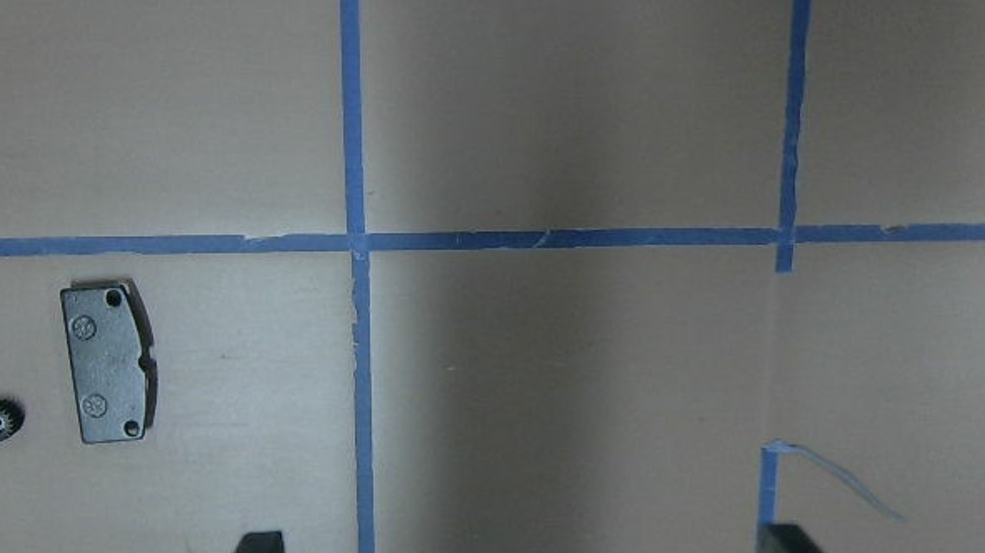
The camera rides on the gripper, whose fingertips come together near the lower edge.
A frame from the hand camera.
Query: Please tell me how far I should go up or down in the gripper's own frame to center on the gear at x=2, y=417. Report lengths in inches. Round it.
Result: The up/down offset of the gear at x=2, y=417 from the tool axis, in the gripper's own frame, is 2 inches down.
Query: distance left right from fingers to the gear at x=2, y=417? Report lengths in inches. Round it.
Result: With respect to the gripper tips, the lateral displacement of the gear at x=2, y=417 is 11 inches left.
